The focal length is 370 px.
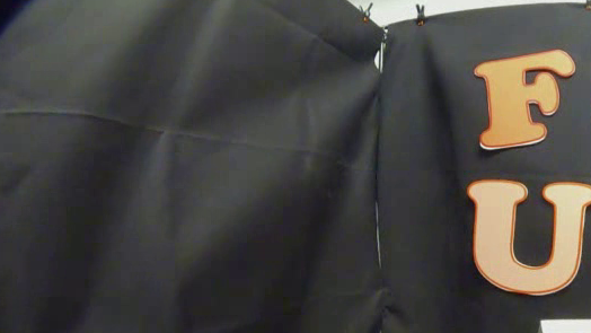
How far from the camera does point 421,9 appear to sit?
1.160 m

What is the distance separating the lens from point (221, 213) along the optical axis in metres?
0.701

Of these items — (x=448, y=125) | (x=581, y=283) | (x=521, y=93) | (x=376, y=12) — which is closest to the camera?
(x=581, y=283)

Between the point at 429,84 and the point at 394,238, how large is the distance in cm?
55.5

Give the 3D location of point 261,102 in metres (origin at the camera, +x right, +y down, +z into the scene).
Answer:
(-0.088, -0.164, 0.817)

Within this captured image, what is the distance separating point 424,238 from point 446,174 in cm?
21.6

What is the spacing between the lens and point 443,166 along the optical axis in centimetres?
95.3

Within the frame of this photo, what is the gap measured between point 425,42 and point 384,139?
0.408 meters

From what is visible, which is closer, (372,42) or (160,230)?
(160,230)

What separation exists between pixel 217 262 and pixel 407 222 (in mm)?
563

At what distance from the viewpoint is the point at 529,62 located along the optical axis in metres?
0.818

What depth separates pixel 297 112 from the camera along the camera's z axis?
89.2 cm

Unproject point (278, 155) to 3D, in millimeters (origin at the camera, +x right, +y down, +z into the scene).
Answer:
(-41, -29, 826)

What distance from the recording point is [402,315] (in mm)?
926

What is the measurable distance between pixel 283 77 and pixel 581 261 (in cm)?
86.3

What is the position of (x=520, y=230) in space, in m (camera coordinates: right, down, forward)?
(0.527, 0.162, 0.717)

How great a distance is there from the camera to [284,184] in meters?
0.823

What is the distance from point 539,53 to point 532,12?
195 millimetres

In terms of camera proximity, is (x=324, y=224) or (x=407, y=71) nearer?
(x=324, y=224)

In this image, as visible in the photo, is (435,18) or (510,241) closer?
(510,241)

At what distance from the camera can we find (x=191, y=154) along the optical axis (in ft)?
2.230

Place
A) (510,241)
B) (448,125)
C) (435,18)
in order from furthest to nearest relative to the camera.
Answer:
1. (435,18)
2. (448,125)
3. (510,241)

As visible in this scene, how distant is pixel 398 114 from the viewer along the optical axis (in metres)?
1.080
